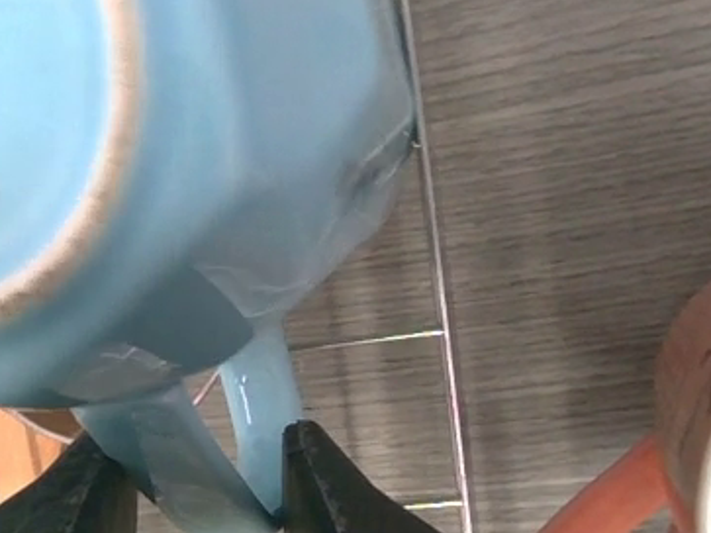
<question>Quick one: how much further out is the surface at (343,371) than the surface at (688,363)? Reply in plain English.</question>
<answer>Relative to the surface at (688,363), the surface at (343,371) is further back by 0.081 m.</answer>
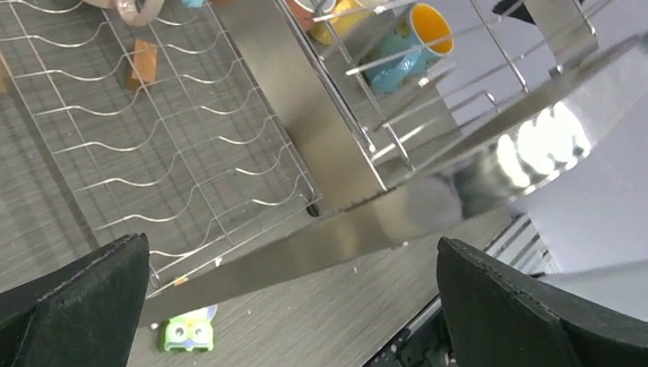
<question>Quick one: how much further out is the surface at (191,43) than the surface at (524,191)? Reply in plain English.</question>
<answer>Relative to the surface at (524,191), the surface at (191,43) is further back by 0.433 m.</answer>
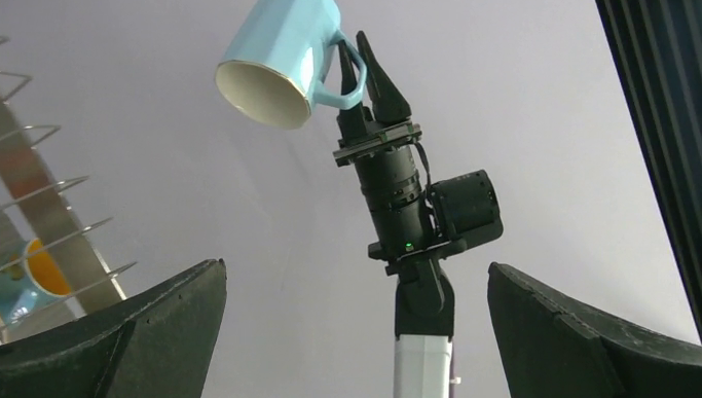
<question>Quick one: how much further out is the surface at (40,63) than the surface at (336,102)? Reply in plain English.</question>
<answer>Relative to the surface at (336,102), the surface at (40,63) is further back by 0.306 m.</answer>
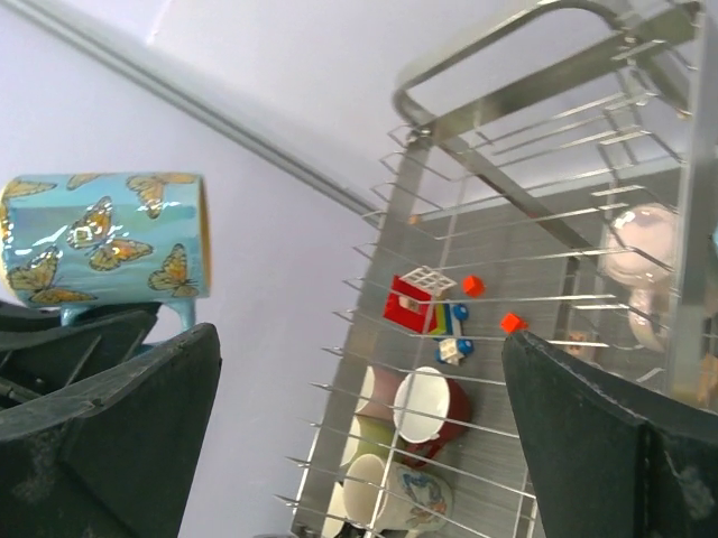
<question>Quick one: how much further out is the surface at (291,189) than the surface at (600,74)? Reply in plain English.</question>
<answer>Relative to the surface at (600,74), the surface at (291,189) is further back by 0.683 m.</answer>
